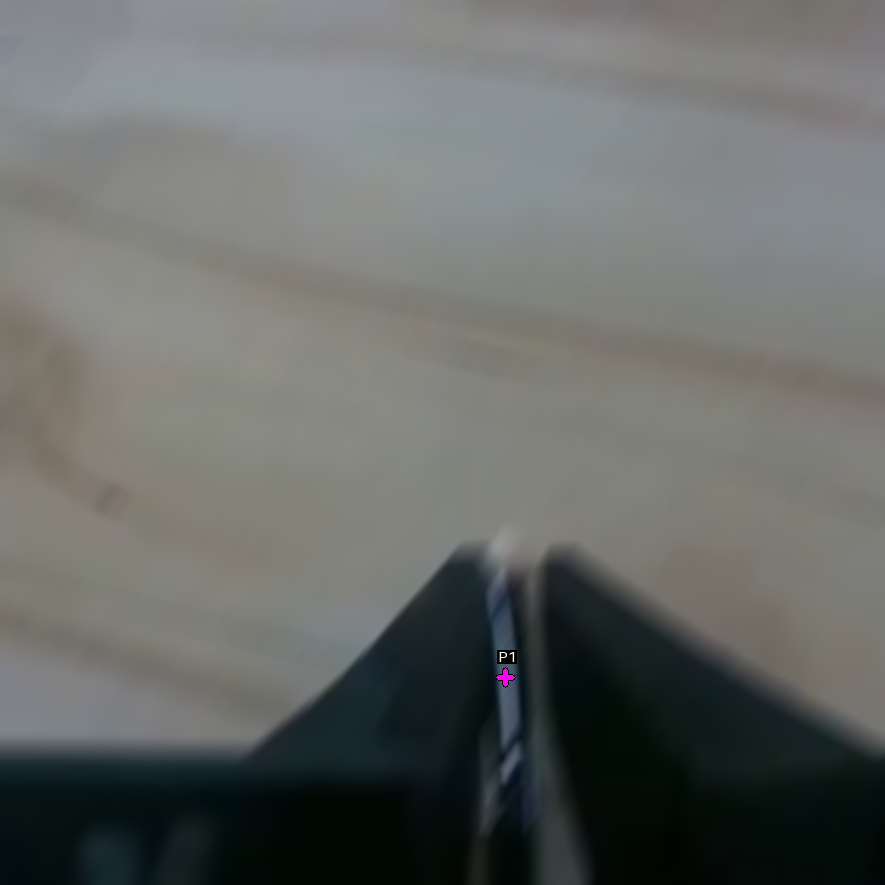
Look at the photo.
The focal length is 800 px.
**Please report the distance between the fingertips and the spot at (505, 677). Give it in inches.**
0.6 inches

